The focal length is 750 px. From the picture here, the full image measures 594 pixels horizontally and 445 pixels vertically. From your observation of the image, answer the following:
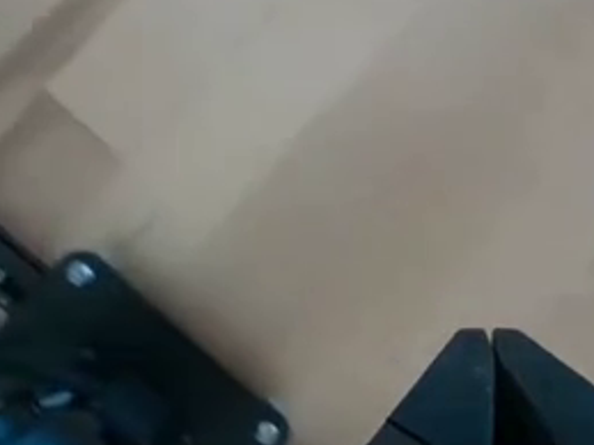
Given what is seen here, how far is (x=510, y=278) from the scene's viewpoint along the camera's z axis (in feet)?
1.134

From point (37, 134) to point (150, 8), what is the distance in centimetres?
7.4

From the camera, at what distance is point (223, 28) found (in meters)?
0.338

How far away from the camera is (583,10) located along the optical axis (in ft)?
1.079

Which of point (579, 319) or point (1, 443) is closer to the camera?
point (1, 443)

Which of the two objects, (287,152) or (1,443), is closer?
(1,443)

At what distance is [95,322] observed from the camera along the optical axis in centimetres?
32.6

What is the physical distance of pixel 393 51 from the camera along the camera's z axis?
1.101 ft

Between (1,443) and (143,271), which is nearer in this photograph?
(1,443)

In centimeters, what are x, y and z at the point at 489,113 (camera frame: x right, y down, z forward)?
(9.0, -5.1, 33.7)

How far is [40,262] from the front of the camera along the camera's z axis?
351 mm

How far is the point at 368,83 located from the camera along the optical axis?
338 millimetres

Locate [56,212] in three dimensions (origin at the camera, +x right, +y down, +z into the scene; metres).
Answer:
(-0.105, -0.004, 0.352)

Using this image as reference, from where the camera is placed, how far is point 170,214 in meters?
0.349

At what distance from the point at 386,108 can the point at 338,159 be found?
0.104 ft

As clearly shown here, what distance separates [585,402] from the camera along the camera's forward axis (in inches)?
2.98

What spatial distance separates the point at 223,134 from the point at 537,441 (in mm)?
283

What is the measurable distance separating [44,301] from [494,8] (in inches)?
9.16

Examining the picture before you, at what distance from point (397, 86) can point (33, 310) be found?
183 millimetres

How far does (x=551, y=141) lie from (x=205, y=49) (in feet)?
0.535

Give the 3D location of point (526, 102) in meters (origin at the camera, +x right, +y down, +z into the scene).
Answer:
(0.107, -0.056, 0.335)
